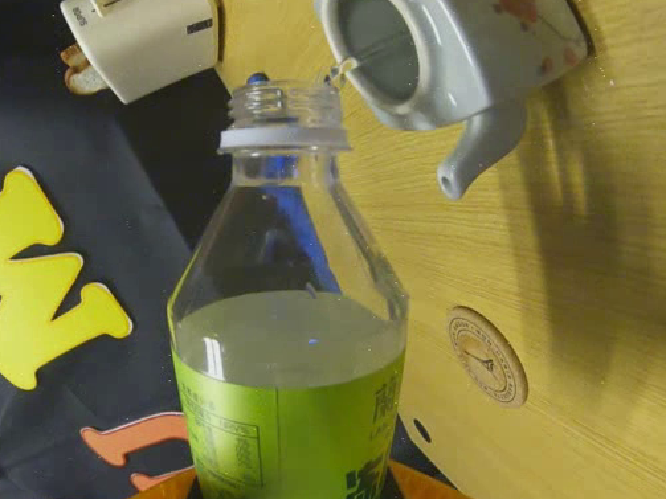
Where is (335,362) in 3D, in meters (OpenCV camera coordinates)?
(0.001, 0.026, 0.084)

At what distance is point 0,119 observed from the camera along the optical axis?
492 millimetres

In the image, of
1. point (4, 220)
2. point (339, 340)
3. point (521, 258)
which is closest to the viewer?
point (339, 340)

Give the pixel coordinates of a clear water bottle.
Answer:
(289, 408)

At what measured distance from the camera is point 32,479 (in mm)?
583

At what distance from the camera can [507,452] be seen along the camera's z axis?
349mm

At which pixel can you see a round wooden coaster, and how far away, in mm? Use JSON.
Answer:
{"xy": [486, 354], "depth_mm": 310}

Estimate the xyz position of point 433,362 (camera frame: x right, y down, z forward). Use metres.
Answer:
(0.110, 0.134, 0.430)

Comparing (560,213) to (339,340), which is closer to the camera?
(339,340)

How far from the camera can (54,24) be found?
0.495m

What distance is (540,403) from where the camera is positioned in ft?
0.869

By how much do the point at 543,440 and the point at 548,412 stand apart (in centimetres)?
4.6

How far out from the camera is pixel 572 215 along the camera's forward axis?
0.561 feet

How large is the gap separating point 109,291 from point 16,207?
0.224m

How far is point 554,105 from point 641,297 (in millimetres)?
98

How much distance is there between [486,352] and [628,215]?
7.89 inches

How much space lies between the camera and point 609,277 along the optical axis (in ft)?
0.537

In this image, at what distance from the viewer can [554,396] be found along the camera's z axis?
0.805ft

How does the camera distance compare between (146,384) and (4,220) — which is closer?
(4,220)
